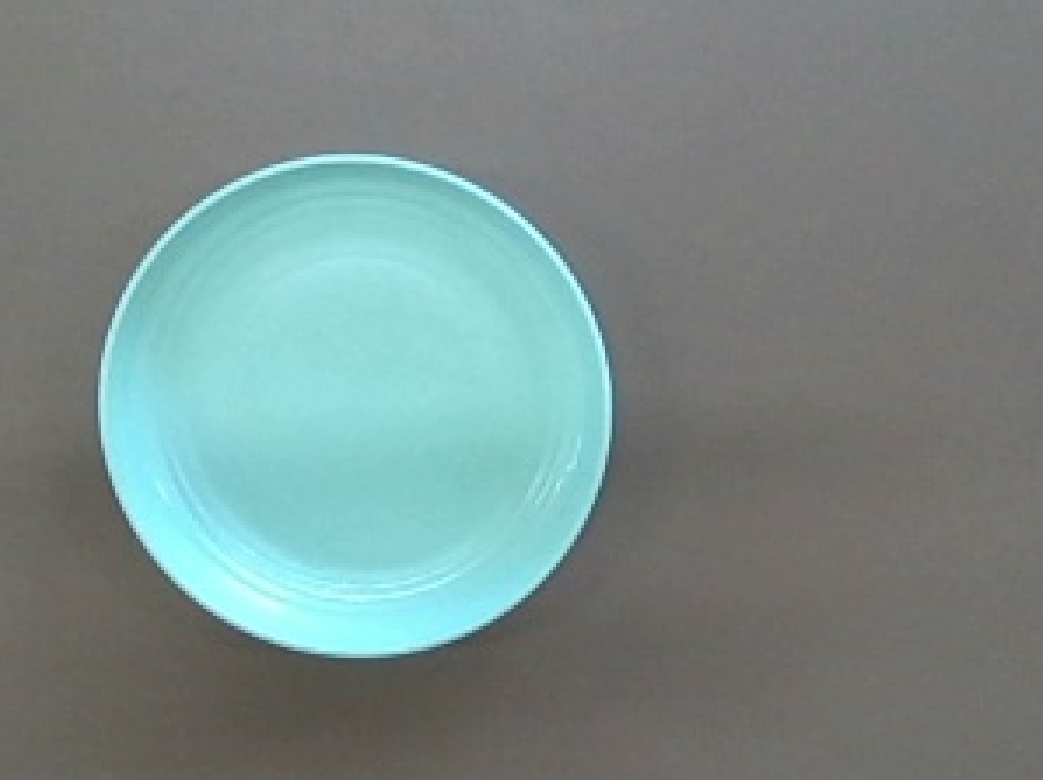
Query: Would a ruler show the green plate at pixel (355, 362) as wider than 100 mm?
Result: yes
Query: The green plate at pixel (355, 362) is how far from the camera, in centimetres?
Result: 53.8 cm
